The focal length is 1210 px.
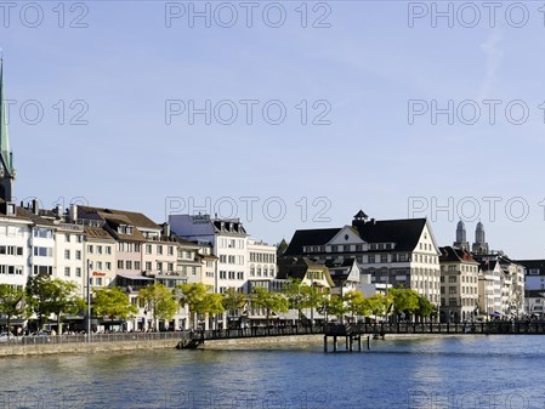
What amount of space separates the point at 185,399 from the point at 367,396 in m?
10.4

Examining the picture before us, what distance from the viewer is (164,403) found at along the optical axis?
59961mm

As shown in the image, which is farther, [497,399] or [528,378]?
[528,378]

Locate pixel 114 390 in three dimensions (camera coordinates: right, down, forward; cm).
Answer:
(-856, 1007, 6552)

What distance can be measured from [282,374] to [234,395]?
1407 cm

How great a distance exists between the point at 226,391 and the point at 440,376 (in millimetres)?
18230

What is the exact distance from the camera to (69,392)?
63.9 m

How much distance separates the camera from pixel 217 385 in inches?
2767

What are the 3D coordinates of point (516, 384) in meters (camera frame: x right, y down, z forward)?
(14.96, 11.01, 73.86)

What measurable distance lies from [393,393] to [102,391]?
636 inches

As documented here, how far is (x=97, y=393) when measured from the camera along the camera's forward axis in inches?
2510

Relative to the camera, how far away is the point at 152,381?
7082 cm

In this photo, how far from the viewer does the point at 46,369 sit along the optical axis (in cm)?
7777

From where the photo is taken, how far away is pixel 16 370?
249ft

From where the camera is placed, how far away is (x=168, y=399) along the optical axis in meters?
61.6

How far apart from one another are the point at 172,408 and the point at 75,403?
5012 mm

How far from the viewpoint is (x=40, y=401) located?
59.7m

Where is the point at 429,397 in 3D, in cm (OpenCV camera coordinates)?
(858, 1057, 6605)

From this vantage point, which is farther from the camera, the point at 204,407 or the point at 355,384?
the point at 355,384

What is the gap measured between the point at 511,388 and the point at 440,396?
619cm

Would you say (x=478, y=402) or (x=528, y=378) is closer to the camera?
(x=478, y=402)
